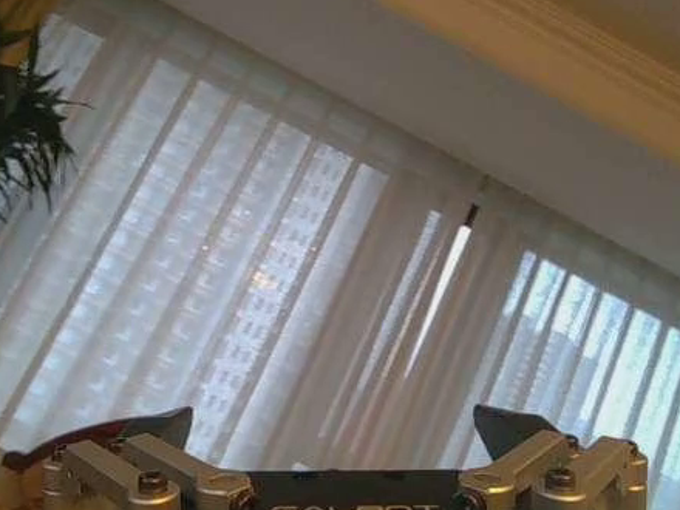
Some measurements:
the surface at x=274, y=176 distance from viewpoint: 2.49 m
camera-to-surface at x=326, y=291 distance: 2.46 m
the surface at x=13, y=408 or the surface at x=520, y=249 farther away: the surface at x=520, y=249
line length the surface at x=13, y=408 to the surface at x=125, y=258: 0.69 m
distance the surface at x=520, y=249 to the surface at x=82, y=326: 1.84 m
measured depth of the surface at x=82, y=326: 2.23 m
